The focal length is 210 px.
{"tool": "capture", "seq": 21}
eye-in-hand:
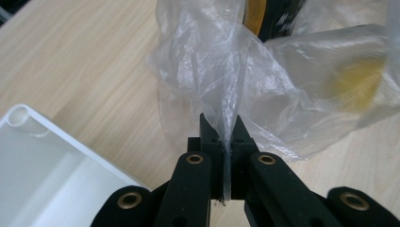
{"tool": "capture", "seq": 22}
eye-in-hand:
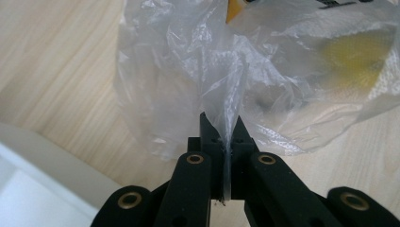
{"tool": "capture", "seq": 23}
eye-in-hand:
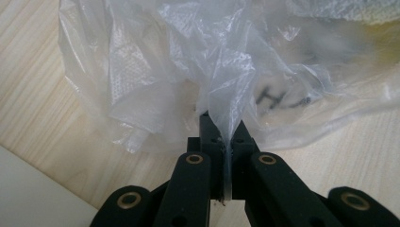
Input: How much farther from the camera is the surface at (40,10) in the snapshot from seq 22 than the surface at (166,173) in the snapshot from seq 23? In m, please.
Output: 0.101 m
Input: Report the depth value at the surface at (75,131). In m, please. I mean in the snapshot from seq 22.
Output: about 0.189 m
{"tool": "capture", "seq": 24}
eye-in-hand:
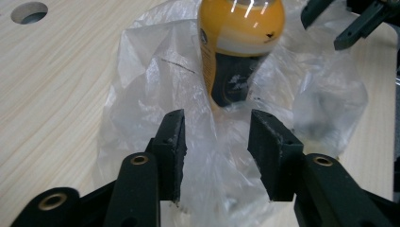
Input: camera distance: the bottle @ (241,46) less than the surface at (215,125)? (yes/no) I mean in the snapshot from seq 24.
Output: yes
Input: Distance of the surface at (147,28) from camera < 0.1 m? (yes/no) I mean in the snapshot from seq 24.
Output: no
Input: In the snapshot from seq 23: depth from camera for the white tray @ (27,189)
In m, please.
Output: about 0.133 m
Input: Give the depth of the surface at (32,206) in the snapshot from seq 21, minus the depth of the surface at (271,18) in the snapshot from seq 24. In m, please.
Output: 0.090 m
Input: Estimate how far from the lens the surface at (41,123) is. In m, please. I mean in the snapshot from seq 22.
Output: about 0.194 m
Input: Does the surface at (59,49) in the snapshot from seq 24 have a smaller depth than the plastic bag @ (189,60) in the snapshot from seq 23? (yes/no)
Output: no
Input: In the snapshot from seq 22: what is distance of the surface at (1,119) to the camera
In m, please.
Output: about 0.199 m
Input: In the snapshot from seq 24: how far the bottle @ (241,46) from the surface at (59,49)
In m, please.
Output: about 0.263 m
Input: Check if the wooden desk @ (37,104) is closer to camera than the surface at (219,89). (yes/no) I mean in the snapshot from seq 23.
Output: no
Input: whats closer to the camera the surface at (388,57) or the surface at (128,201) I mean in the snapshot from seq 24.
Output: the surface at (128,201)
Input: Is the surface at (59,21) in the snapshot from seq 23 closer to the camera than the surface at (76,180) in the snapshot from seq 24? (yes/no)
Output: yes
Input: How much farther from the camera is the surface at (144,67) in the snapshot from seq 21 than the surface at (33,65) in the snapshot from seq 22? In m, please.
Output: 0.055 m
